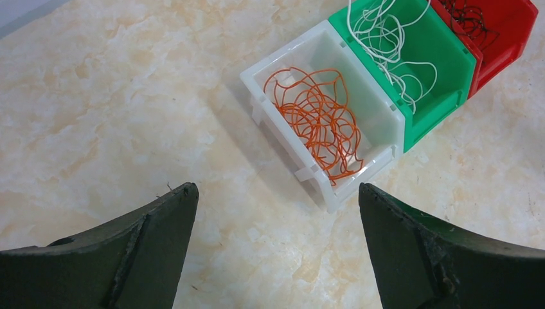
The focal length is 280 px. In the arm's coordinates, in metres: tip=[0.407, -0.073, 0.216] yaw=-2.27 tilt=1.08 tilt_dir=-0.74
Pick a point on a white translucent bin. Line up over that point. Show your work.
White translucent bin: pixel (317, 51)
Spot straight below the gripper: (267, 203)
Error right in the image ≈ 0.059 m
Error up in the image ≈ 0.179 m
Image right, in the arm's axes = (cos(yaw), sin(yaw)) = (cos(-2.27), sin(-2.27)) = (-0.644, -0.765)
Image up, in the arm's axes = (-sin(yaw), cos(yaw)) = (0.765, -0.644)
Move = error right × image right + error up × image up = 0.059 × (-0.644, -0.765) + 0.179 × (0.765, -0.644) = (0.099, -0.160) m
Target = tip + move = (0.407, -0.073) + (0.099, -0.160) = (0.506, -0.233) m
Length of the move = √(0.099² + (-0.160)²) = 0.188 m
Lined up to begin with (within 0.02 m)? 0.188 ≥ 0.02, so no
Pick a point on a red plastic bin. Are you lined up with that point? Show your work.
Red plastic bin: pixel (509, 15)
Spot straight below the gripper: (267, 203)
Error right in the image ≈ 0.324 m
Error up in the image ≈ 0.247 m
Image right, in the arm's axes = (cos(yaw), sin(yaw)) = (cos(-2.27), sin(-2.27)) = (-0.644, -0.765)
Image up, in the arm's axes = (-sin(yaw), cos(yaw)) = (0.765, -0.644)
Move = error right × image right + error up × image up = 0.324 × (-0.644, -0.765) + 0.247 × (0.765, -0.644) = (-0.020, -0.407) m
Target = tip + move = (0.407, -0.073) + (-0.020, -0.407) = (0.387, -0.480) m
Length of the move = √((-0.020)² + (-0.407)²) = 0.407 m
Lined up (within 0.02 m)? 0.407 ≥ 0.02, so no
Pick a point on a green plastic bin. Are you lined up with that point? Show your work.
Green plastic bin: pixel (434, 46)
Spot straight below the gripper: (267, 203)
Error right in the image ≈ 0.210 m
Error up in the image ≈ 0.193 m
Image right, in the arm's axes = (cos(yaw), sin(yaw)) = (cos(-2.27), sin(-2.27)) = (-0.644, -0.765)
Image up, in the arm's axes = (-sin(yaw), cos(yaw)) = (0.765, -0.644)
Move = error right × image right + error up × image up = 0.210 × (-0.644, -0.765) + 0.193 × (0.765, -0.644) = (0.012, -0.285) m
Target = tip + move = (0.407, -0.073) + (0.012, -0.285) = (0.419, -0.358) m
Length of the move = √(0.012² + (-0.285)²) = 0.285 m
Lined up (within 0.02 m)? 0.285 ≥ 0.02, so no
